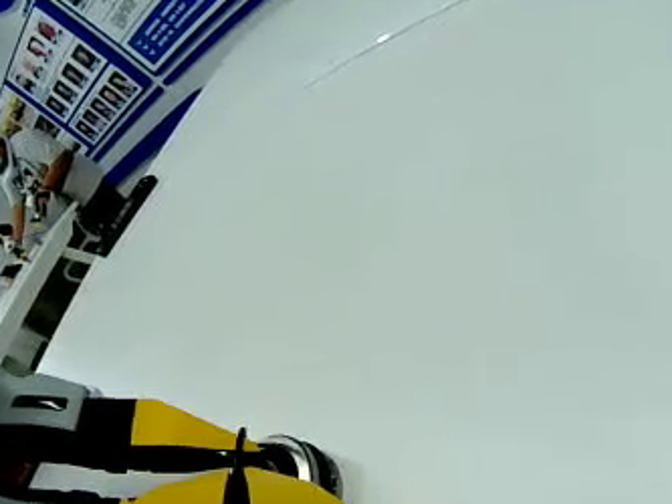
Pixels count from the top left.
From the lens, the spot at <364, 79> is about 13.2 inches away.
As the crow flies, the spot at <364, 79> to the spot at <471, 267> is 9.0 inches.
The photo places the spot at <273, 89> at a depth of 19.7 inches.
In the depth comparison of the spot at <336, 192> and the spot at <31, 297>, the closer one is the spot at <336, 192>.
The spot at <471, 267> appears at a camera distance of 6.4 inches.
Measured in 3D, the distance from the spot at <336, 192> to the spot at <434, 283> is 4.3 inches.
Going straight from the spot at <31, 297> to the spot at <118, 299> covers 64.7 inches.
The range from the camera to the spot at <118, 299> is 16.4 inches.
